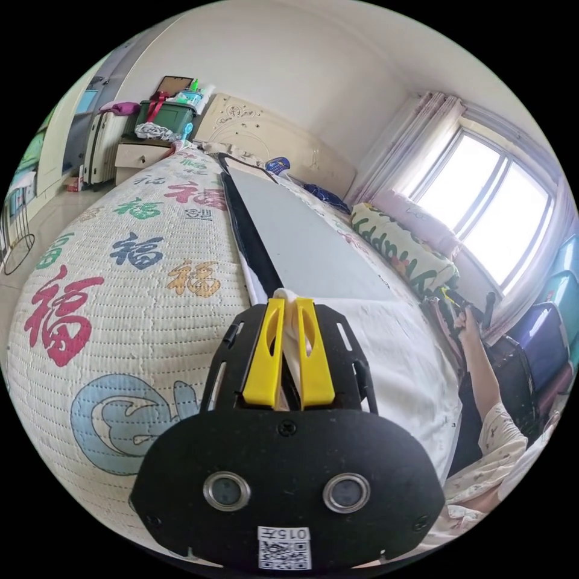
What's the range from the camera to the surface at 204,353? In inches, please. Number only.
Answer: 6.0
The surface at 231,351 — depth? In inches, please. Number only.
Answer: 3.1
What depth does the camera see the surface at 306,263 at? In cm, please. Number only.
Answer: 37.0
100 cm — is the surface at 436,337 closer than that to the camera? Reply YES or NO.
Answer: YES
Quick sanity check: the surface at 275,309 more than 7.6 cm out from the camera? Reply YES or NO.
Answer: YES
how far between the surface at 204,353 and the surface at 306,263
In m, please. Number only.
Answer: 0.281
